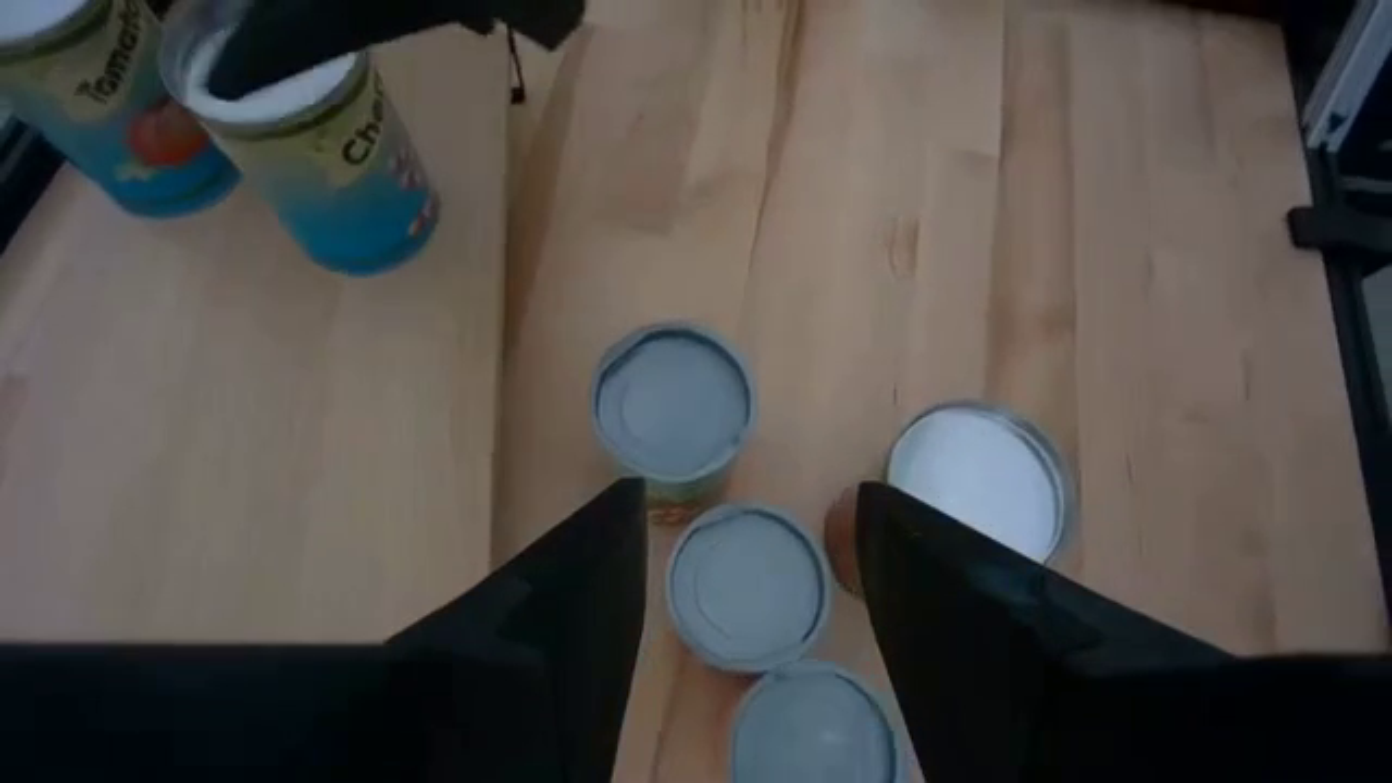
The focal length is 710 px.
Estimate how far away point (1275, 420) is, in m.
0.374
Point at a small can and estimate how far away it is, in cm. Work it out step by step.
Position in the image: (675, 383)
Endpoints: (613, 457), (747, 373)
Apparent span = √((747 − 613)² + (457 − 373)²) = 158 px
Physical span ≈ 6.2 cm
Depth = focal length × physical span ÷ apparent span = 710 × 6.2 ÷ 158 = 27.9 cm
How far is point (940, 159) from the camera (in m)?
0.429
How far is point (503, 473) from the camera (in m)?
0.338
